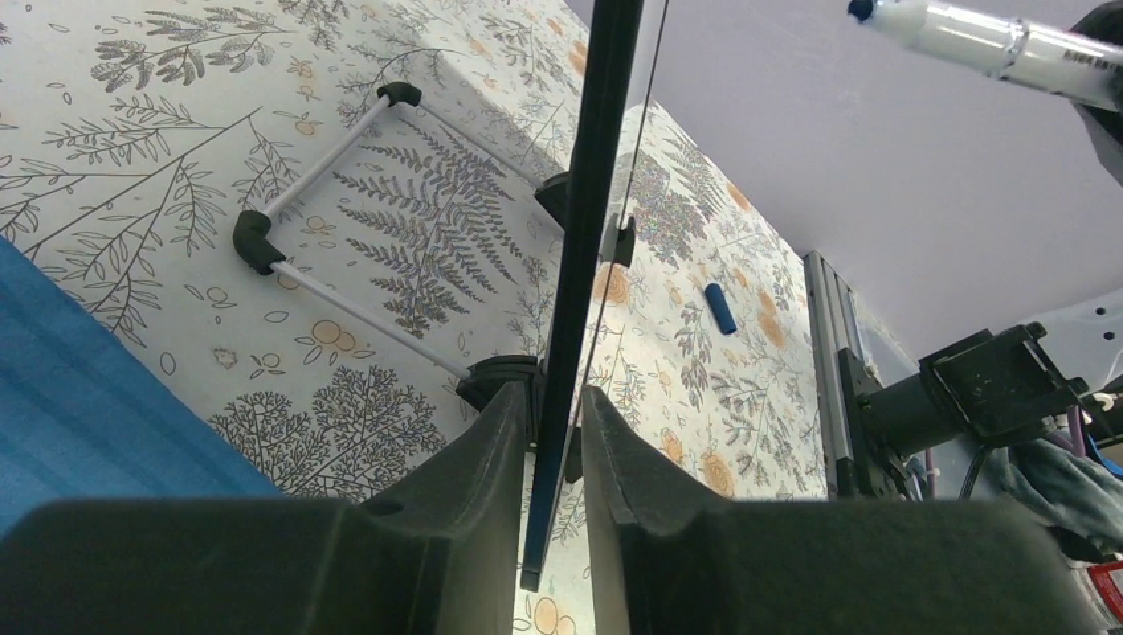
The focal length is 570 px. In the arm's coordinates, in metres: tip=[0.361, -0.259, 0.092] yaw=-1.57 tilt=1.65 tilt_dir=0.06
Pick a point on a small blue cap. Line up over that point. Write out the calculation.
Small blue cap: pixel (719, 308)
Spot straight below the gripper: (404, 516)
Error right in the picture: about 0.218 m
Error up in the picture: about 0.241 m
Picture right, in the arm's axes = (cos(yaw), sin(yaw)) = (cos(-1.57), sin(-1.57)) = (0.001, -1.000)
Picture up, in the arm's axes = (-sin(yaw), cos(yaw)) = (1.000, 0.001)
Move = error right * picture right + error up * picture up = 0.218 * (0.001, -1.000) + 0.241 * (1.000, 0.001) = (0.241, -0.218) m
New position = tip + move = (0.361, -0.259) + (0.241, -0.218) = (0.602, -0.477) m
Distance to move = sqrt(0.241^2 + (-0.218)^2) = 0.325 m
Lined up to begin with (within 0.02 m)? 0.325 >= 0.02, so no
